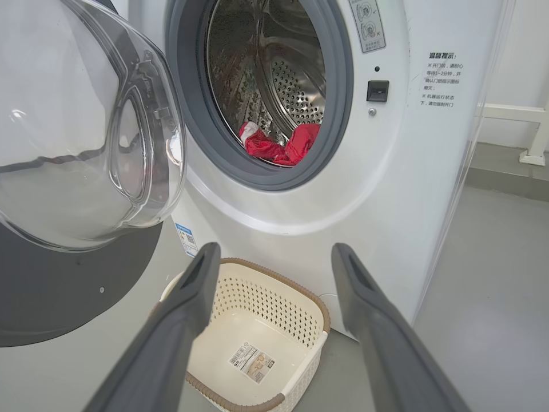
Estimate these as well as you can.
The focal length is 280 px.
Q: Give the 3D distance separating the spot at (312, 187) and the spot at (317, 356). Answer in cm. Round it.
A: 26
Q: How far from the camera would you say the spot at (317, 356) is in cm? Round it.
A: 41
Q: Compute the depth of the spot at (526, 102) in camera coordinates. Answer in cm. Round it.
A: 100
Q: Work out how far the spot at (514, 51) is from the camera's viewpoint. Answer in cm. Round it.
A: 97
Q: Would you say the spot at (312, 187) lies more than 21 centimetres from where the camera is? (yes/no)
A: Yes
